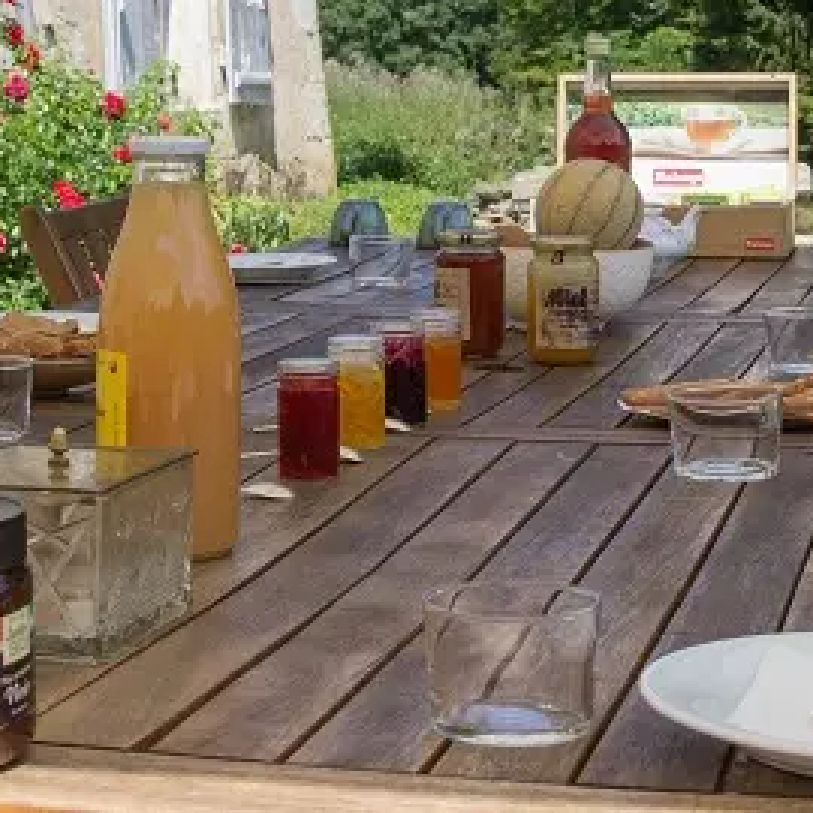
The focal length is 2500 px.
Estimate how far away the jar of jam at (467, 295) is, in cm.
306.6
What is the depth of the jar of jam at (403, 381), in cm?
255.0
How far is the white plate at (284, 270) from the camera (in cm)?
395.8
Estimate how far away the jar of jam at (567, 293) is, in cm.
299.6
